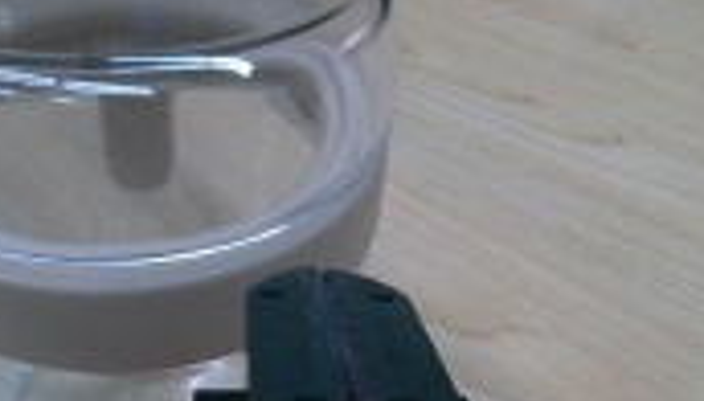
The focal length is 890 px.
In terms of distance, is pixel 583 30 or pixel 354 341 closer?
pixel 354 341

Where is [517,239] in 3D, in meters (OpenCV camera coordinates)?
(0.046, 0.012, 0.260)

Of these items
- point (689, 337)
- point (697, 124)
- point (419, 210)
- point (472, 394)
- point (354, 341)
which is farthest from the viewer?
point (697, 124)

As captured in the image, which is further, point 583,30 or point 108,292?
point 583,30

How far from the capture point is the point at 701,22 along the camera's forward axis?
0.367 m

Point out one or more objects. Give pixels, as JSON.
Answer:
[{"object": "jar", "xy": [104, 210]}]

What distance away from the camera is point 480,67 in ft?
1.076

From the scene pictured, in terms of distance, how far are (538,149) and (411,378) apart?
8.58 inches

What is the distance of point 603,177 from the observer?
285 mm

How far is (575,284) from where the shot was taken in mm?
247

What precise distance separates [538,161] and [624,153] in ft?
0.094

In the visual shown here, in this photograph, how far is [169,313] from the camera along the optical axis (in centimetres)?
10.8

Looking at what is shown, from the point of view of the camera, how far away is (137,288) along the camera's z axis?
0.349ft

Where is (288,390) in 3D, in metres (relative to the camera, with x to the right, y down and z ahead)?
(-0.006, 0.018, 0.081)

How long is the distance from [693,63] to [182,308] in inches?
11.22

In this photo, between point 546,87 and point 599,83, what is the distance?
20 millimetres

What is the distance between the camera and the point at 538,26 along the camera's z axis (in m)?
0.353

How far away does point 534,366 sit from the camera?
0.223m
